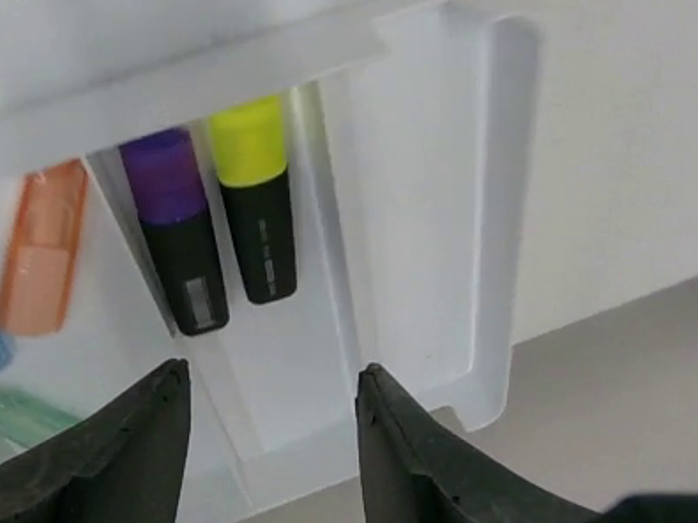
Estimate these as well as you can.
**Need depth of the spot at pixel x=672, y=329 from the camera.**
516 mm from the camera.

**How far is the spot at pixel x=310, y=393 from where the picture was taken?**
394 mm or so.

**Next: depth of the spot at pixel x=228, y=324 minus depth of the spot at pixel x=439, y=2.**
It's 84 mm farther away.

